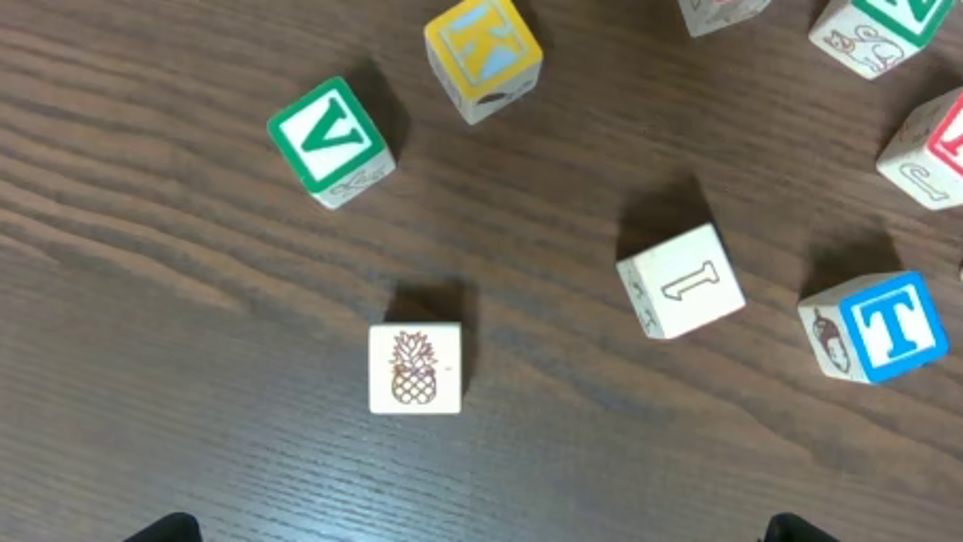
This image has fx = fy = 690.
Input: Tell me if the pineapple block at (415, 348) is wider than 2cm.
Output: yes
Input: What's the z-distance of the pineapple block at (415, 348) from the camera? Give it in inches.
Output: 9.0in
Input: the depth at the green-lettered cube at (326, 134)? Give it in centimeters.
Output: 22.8cm
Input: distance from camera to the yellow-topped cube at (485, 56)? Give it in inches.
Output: 9.0in
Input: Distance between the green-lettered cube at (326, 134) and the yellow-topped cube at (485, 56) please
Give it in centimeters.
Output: 5.9cm
